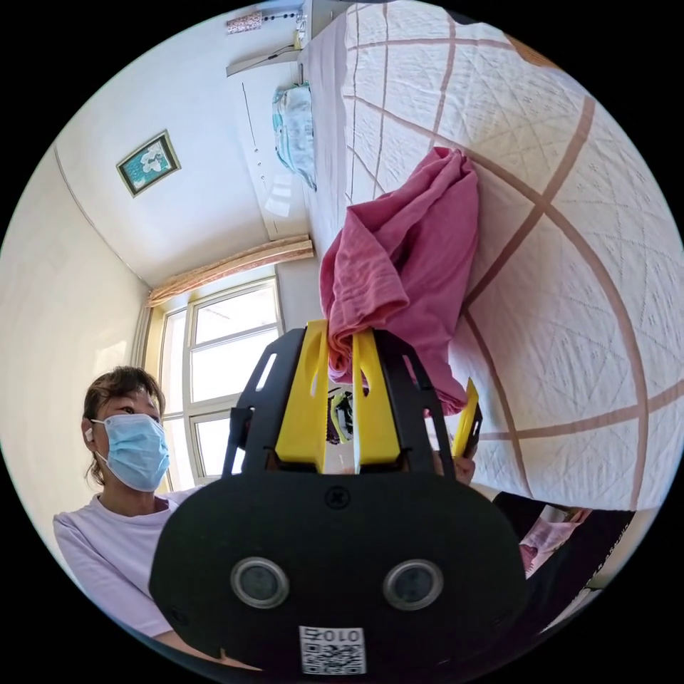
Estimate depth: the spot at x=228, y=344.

77.9 inches

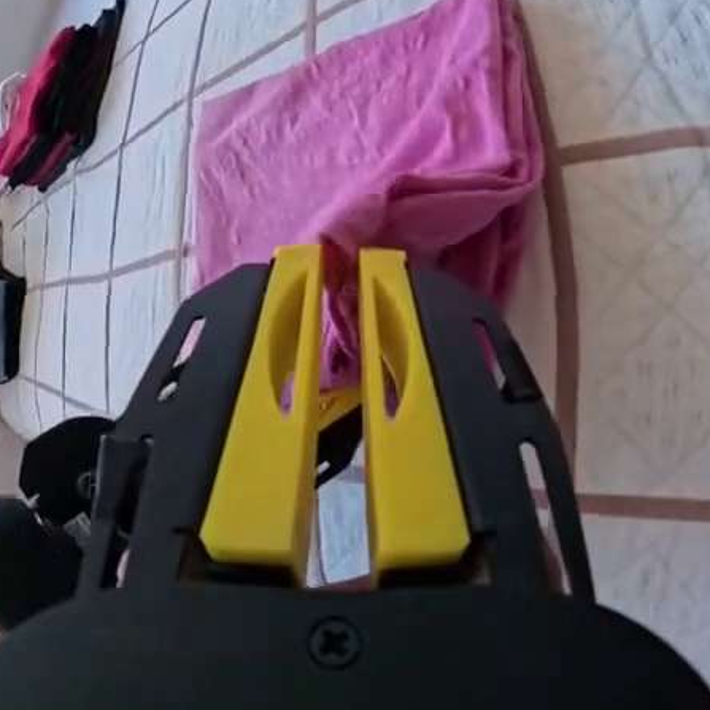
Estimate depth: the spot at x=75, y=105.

22.5 inches

